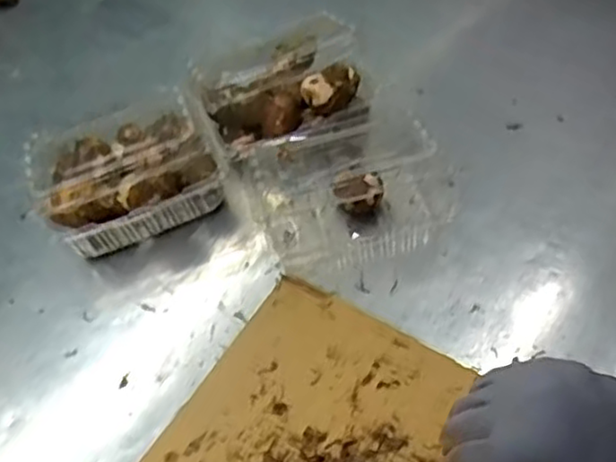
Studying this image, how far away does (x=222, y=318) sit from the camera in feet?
2.105

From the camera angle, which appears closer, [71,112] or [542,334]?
[542,334]

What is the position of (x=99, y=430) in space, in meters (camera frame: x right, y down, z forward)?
(-0.168, 0.164, 0.590)

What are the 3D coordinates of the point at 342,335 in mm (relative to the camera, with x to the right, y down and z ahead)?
(31, 91, 608)

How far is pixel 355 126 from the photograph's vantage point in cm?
69.0

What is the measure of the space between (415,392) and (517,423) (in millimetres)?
238

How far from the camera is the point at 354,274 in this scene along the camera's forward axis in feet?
2.094

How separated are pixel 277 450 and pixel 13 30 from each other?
67.8 cm

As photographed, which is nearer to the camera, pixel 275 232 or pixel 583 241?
pixel 583 241

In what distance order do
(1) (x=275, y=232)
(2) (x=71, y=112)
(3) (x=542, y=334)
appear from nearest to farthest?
(3) (x=542, y=334)
(1) (x=275, y=232)
(2) (x=71, y=112)

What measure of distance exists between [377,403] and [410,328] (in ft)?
0.243

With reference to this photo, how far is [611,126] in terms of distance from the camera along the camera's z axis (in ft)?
2.357

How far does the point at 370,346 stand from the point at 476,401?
0.807 ft

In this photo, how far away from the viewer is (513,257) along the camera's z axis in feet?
2.052

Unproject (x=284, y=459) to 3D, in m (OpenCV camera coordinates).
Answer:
(-0.017, 0.180, 0.549)

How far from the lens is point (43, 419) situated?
60.7 centimetres

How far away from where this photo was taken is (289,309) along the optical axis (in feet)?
2.076

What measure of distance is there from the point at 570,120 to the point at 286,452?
17.59 inches

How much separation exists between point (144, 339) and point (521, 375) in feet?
1.239

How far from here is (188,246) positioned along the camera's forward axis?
726mm

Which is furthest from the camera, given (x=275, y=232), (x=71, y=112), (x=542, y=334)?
(x=71, y=112)

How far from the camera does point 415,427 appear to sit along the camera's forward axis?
547 mm

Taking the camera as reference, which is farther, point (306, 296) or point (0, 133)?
point (0, 133)
